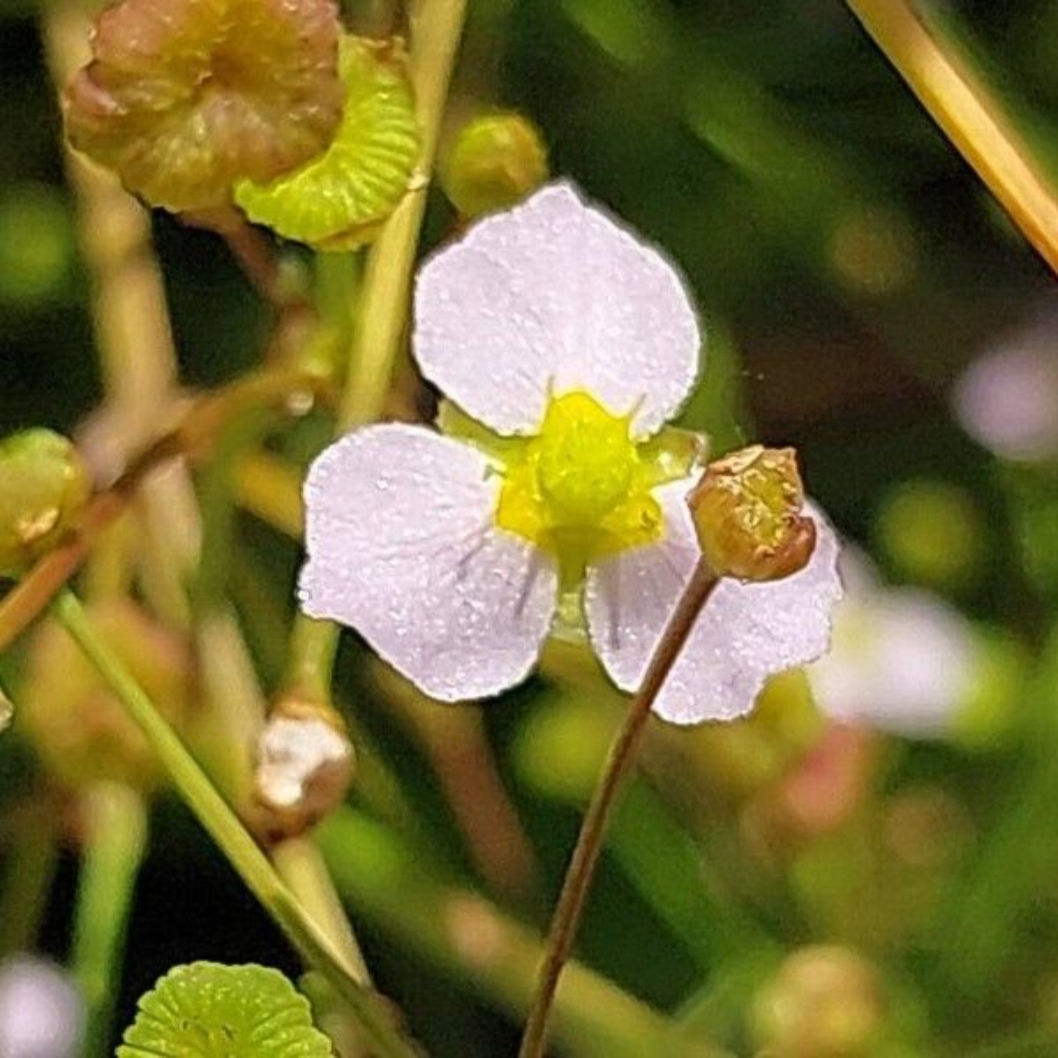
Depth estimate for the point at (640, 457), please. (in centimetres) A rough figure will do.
7 centimetres

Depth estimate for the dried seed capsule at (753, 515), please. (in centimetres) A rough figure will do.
6 centimetres

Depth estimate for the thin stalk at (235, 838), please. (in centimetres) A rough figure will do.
7 centimetres

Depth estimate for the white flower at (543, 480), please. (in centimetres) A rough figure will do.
7 centimetres

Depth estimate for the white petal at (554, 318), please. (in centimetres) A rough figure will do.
7 centimetres

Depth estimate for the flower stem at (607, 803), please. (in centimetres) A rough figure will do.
6 centimetres

